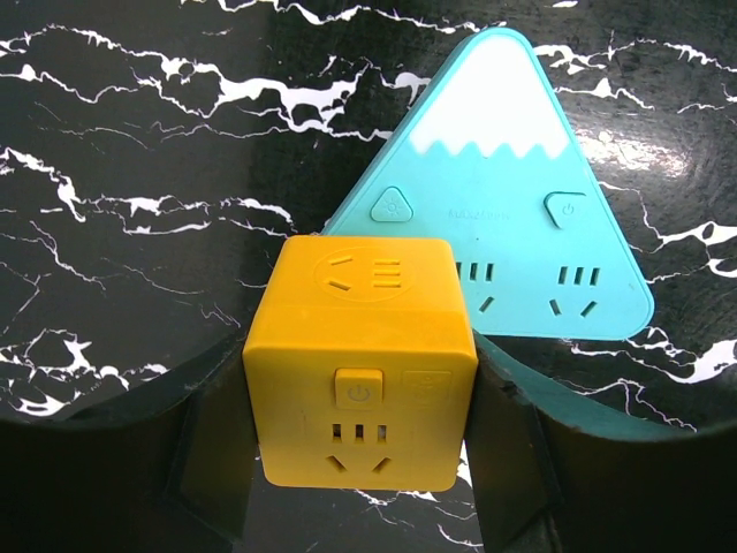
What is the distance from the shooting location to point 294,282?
131 millimetres

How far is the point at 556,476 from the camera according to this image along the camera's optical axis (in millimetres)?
72

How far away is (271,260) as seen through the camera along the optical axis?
219 millimetres

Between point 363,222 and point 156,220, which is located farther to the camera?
point 156,220

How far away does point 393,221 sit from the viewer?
6.50 inches

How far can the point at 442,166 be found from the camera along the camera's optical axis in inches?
6.16

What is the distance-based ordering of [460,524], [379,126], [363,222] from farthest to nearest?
[460,524] > [379,126] > [363,222]

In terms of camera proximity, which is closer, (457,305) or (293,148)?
(457,305)

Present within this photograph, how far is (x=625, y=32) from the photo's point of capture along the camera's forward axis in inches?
7.58

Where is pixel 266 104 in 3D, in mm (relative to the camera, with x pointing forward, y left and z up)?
(206, 48, 81)

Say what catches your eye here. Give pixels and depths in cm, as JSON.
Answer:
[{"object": "yellow cube plug", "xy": [359, 346], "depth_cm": 11.0}]

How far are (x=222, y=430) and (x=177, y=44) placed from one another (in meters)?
0.183

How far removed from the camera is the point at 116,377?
0.235 meters

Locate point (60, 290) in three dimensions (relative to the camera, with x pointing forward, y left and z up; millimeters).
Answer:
(228, 159, -5)

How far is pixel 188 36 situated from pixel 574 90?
6.91 inches

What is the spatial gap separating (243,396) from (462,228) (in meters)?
0.096

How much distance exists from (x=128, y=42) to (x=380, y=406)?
20.2cm

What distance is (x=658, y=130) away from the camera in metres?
0.199
